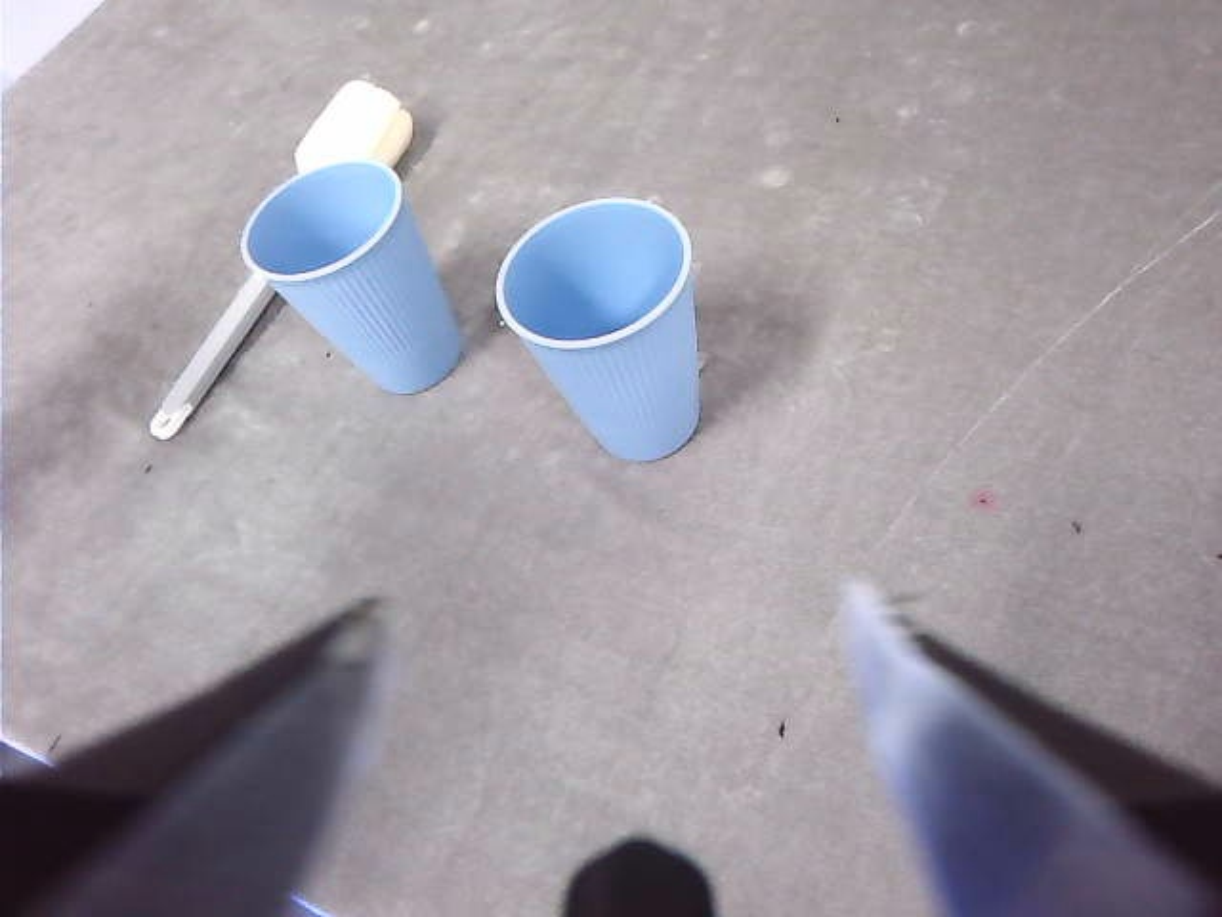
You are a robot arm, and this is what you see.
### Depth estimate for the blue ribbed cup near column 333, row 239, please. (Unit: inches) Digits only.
18.0

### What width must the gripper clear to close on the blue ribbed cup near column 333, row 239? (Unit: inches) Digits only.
2.8

